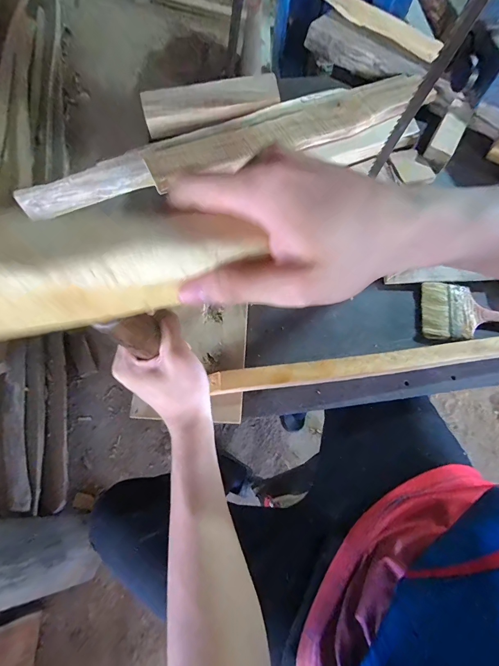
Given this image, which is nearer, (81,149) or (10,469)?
(10,469)

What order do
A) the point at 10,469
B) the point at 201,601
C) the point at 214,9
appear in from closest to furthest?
1. the point at 201,601
2. the point at 10,469
3. the point at 214,9

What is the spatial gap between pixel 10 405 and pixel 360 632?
1.05 m

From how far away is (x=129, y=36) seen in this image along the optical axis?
1.74 metres

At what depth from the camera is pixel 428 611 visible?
0.29 meters

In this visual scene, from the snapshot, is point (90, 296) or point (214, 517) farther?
point (214, 517)

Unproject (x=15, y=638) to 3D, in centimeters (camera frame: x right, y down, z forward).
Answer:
(-65.9, 85.9, 91.0)

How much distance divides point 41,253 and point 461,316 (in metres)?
0.53

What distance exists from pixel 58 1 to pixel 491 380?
2.52m

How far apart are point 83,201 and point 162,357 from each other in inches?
15.65

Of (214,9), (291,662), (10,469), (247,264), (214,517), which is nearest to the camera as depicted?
(247,264)

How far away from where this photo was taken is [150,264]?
15.9 centimetres

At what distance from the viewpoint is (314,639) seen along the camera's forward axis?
345mm

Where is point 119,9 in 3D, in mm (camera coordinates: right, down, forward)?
(-707, -1750, 1752)

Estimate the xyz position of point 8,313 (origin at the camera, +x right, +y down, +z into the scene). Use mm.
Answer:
(-115, -9, 154)

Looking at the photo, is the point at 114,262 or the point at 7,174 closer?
the point at 114,262

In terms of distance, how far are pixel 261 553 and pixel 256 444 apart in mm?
680

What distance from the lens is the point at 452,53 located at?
30.0cm

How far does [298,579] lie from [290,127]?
0.66 meters

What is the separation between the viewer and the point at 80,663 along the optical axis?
0.92 m

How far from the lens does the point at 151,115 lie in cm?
56.0

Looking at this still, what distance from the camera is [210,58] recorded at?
66.57 inches

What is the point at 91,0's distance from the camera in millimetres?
1717
